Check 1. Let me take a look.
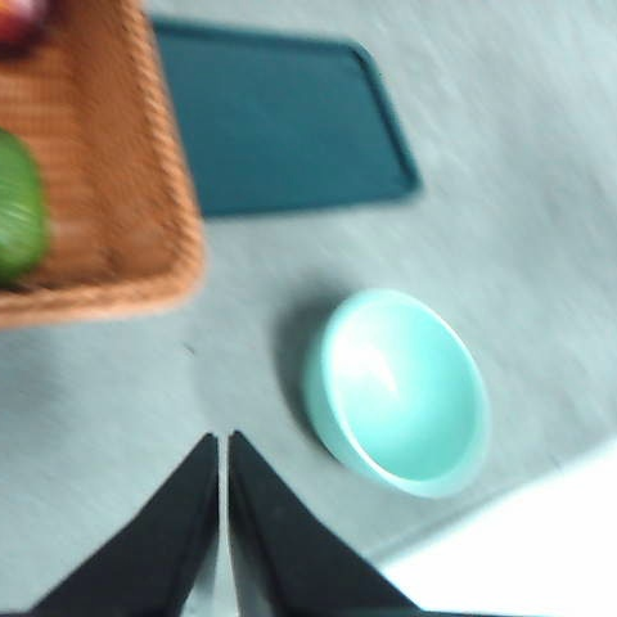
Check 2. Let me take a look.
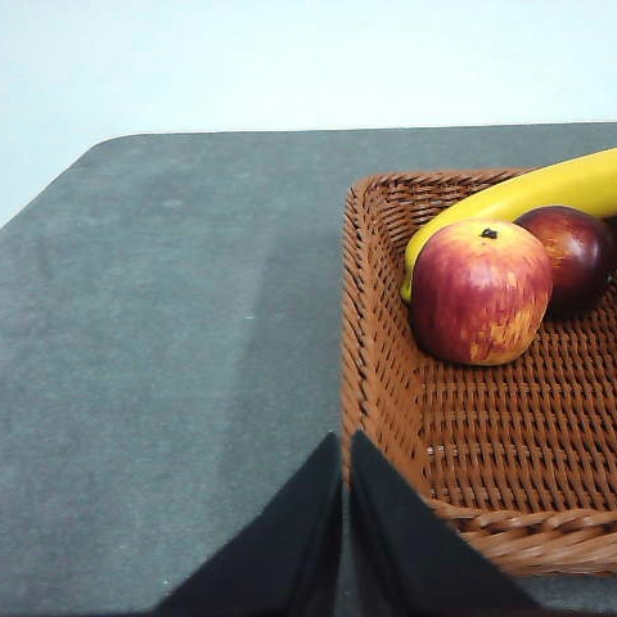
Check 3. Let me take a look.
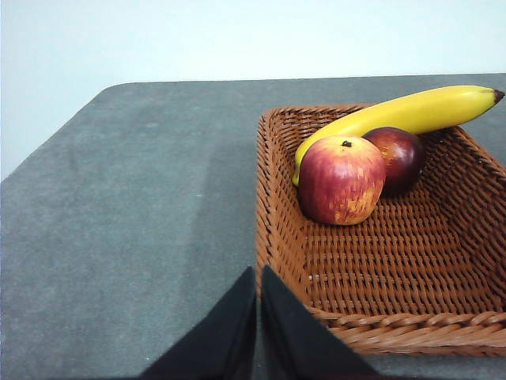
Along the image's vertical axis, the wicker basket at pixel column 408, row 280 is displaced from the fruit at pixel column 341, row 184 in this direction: down.
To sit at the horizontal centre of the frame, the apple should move left.
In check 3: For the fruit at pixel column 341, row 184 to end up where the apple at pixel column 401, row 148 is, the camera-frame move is 0.063m right, 0.033m up and 0.046m forward.
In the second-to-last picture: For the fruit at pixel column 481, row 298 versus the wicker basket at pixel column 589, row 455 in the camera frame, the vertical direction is up.
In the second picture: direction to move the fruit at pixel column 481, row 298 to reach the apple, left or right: right
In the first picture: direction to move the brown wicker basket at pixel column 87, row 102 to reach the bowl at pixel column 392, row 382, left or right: right
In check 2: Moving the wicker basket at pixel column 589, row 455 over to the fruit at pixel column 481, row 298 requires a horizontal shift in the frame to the left.
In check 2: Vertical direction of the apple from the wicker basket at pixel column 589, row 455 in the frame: up
